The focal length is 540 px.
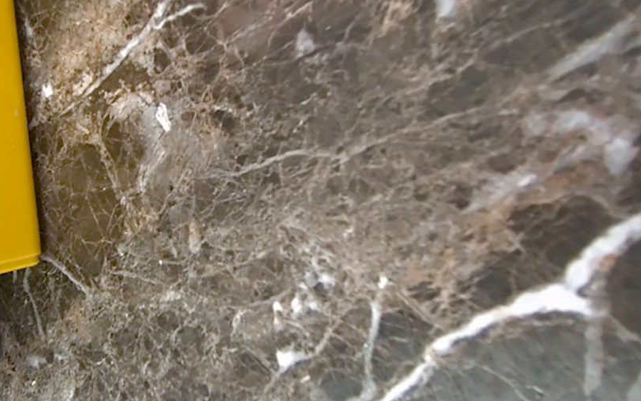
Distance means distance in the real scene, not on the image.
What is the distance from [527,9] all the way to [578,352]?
0.288 feet

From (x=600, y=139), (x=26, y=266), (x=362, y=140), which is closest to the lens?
(x=600, y=139)

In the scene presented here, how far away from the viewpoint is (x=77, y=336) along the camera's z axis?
0.247 metres

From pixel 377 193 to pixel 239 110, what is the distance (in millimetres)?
59

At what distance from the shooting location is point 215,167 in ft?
0.677

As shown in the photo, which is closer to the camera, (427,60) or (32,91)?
(427,60)

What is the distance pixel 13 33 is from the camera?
23.5cm

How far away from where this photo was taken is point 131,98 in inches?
8.63

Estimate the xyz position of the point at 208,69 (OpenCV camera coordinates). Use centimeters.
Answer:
(-4.4, -4.8, 20.3)

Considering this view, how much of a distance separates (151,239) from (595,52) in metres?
0.165

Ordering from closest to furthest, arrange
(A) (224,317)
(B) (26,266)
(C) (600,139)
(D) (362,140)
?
(C) (600,139), (D) (362,140), (A) (224,317), (B) (26,266)

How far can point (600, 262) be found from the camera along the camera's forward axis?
16.2cm

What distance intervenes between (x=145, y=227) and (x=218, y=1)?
94 mm

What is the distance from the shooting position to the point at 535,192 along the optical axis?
0.165m

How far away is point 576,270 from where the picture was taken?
164mm

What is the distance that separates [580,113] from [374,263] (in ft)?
0.230

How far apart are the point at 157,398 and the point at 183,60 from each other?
136mm

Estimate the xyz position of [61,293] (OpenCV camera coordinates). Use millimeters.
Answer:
(-130, 44, 249)

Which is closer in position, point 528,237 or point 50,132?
point 528,237

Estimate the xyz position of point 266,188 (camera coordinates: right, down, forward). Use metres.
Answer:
(-0.022, -0.004, 0.198)

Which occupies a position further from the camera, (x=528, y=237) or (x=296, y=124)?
(x=296, y=124)

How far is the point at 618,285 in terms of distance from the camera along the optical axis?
161 millimetres

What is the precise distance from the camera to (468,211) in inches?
6.78
